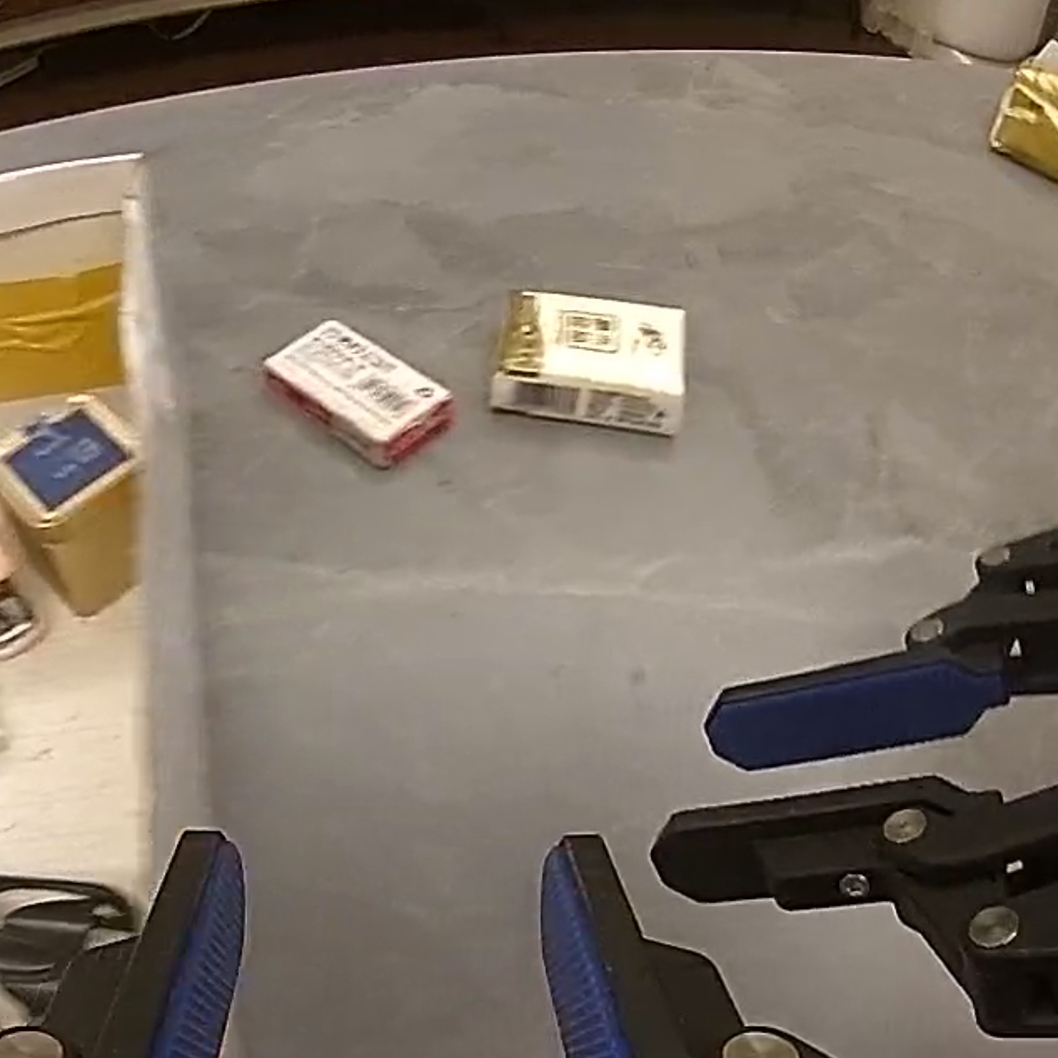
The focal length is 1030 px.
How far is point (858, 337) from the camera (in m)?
0.440
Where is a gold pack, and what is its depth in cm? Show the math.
Position in the image: (591, 362)
Opposite edges: (494, 348), (684, 375)
Size in the image = √((684 − 494)² + (375 − 348)²) = 192 px
True size ≈ 7.6 cm
Depth = focal length × true size / size in the image = 1030 × 7.6 / 192 = 40.8 cm
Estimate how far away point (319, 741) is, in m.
0.328
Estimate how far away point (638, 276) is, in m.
0.465
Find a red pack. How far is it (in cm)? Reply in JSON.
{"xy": [361, 392], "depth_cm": 39.9}
